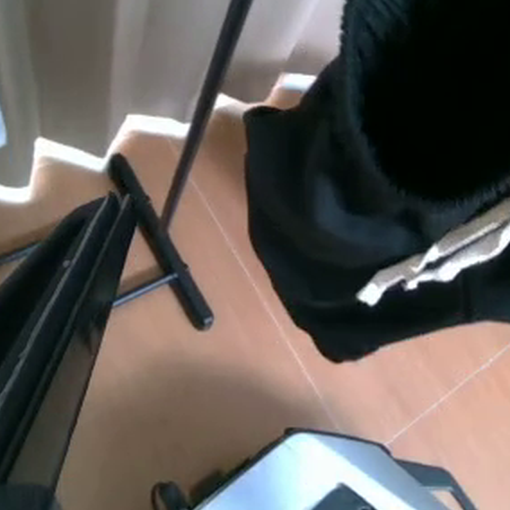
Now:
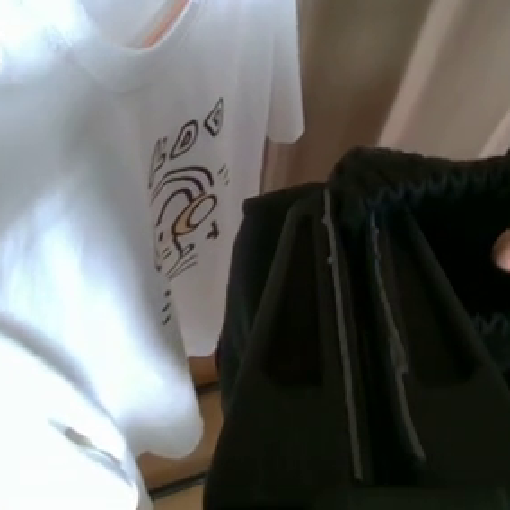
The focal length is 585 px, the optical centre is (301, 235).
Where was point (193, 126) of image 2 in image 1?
out of view
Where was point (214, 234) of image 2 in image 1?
out of view
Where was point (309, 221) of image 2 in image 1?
on the gripper
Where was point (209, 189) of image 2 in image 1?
out of view
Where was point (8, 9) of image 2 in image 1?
out of view
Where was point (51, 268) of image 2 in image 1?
out of view
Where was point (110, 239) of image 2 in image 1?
out of view
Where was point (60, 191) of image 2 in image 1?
out of view
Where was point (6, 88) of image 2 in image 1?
out of view
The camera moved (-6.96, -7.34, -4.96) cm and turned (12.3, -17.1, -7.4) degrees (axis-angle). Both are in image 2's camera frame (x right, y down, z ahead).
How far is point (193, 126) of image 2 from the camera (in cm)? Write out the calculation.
Same point in image 1: out of view, so can't triangulate
Estimated depth ≈ 46.4 cm
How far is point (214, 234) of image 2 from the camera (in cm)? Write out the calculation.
Same point in image 1: out of view, so can't triangulate
Estimated depth ≈ 64.8 cm
